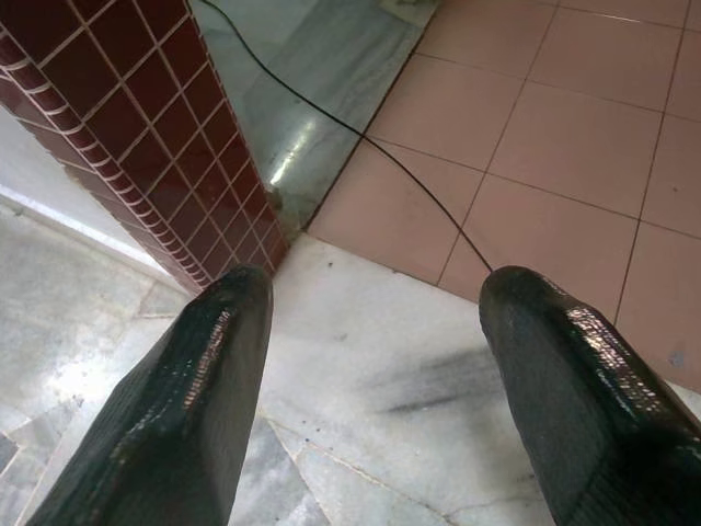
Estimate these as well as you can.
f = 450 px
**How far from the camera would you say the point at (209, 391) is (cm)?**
6.1

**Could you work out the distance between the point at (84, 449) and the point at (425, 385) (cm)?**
70.8

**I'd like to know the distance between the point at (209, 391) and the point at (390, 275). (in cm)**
76.5

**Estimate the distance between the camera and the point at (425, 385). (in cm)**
72.3

